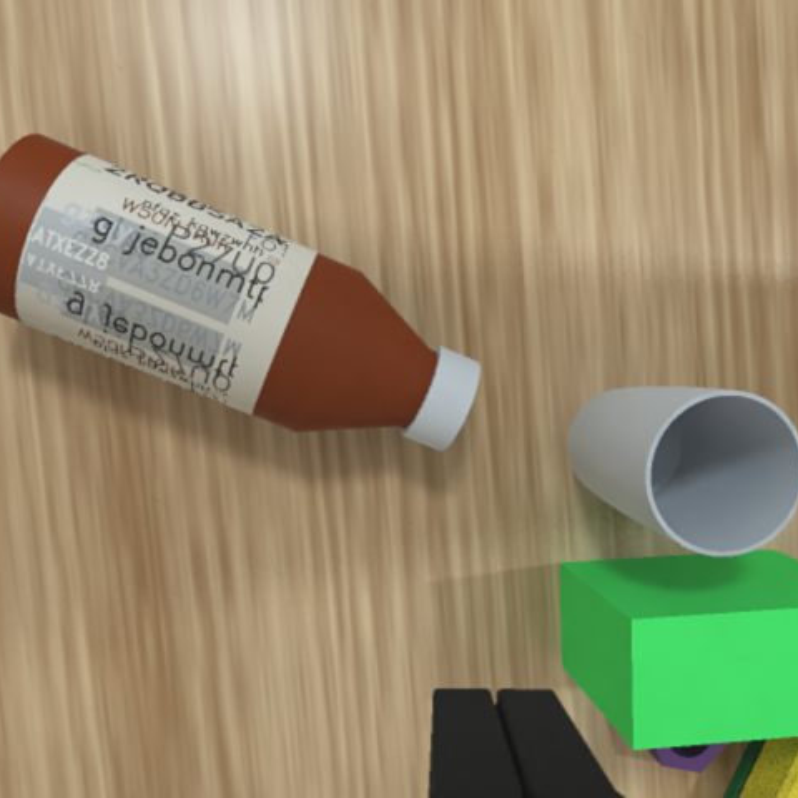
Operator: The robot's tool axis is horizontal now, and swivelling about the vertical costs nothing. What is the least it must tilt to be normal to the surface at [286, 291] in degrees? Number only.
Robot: 67
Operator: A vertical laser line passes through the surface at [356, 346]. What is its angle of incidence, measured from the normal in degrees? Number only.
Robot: 27
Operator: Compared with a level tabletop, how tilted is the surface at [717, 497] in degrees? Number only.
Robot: 88
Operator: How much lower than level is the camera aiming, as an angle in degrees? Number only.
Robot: 81
